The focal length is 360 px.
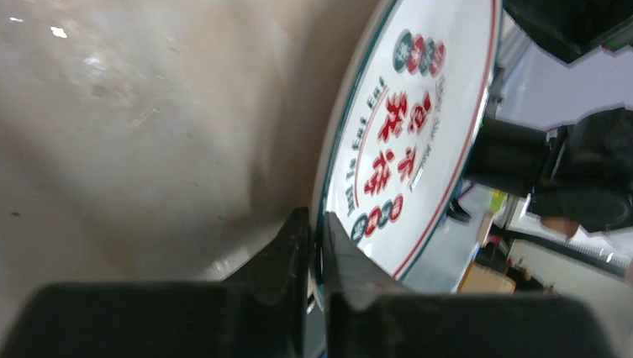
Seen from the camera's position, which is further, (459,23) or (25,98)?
(459,23)

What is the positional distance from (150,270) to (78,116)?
4.9cm

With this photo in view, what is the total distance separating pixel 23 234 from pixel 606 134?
32.4cm

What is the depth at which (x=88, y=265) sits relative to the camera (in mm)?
87

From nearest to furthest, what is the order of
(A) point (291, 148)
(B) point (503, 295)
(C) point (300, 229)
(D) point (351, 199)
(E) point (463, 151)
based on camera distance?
1. (B) point (503, 295)
2. (C) point (300, 229)
3. (A) point (291, 148)
4. (D) point (351, 199)
5. (E) point (463, 151)

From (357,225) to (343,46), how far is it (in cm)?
9.0

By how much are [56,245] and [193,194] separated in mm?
36

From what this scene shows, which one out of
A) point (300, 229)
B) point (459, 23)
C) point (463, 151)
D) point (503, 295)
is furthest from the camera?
point (463, 151)

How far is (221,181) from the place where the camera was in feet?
0.37

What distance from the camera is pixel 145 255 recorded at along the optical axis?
10.0 cm

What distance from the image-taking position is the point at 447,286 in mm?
629

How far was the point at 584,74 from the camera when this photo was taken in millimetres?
521

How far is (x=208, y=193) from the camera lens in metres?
0.11

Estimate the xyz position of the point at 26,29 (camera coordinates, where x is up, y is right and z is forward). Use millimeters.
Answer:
(26, -51, 62)

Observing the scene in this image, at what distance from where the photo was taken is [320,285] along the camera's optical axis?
0.424 ft

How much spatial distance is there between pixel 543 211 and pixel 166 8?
29.8 cm

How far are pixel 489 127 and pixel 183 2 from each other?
28.7 centimetres

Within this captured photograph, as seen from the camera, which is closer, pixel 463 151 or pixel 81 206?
pixel 81 206

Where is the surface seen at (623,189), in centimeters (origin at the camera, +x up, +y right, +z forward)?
(-0.7, 20.4, 24.1)

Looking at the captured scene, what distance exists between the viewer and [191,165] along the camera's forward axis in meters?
0.10

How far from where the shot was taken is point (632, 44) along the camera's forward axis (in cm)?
18.4

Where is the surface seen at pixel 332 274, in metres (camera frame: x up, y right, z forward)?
(-0.022, 0.004, 0.084)
